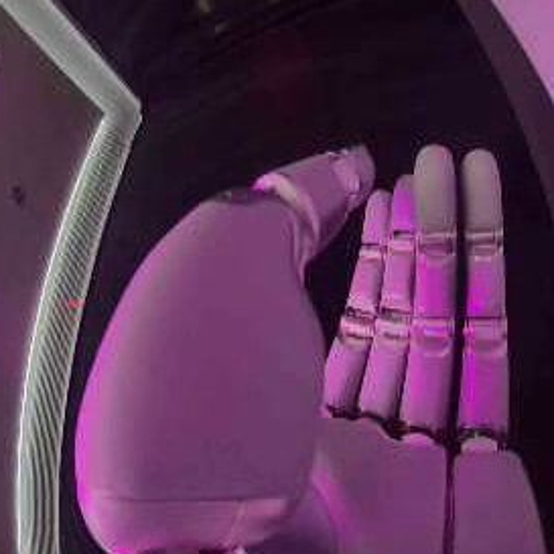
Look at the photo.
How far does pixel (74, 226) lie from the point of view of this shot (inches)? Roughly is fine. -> 52 in.
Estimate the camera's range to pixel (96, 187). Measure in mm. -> 1404 mm.
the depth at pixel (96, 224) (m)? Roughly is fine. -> 1.39 m.
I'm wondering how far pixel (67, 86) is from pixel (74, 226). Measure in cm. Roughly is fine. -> 68 cm.
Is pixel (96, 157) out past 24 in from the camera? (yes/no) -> Yes.
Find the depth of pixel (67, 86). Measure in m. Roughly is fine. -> 1.22 m.
